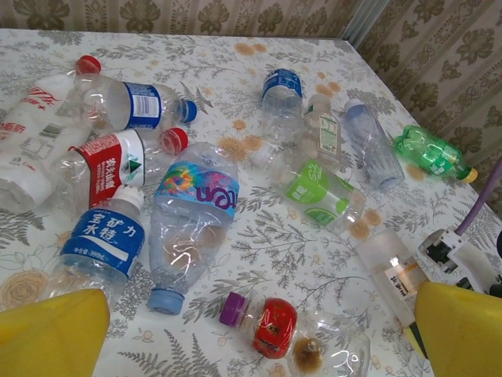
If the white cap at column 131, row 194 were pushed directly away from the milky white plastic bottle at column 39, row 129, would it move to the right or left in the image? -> right
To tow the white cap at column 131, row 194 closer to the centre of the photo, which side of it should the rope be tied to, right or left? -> right
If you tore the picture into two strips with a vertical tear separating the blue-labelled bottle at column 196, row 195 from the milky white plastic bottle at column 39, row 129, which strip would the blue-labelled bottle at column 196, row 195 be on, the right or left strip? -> right
